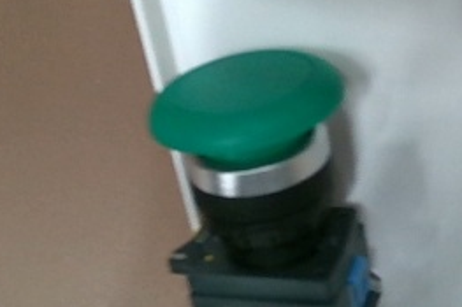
The green-capped button has a width of 0.046 m.
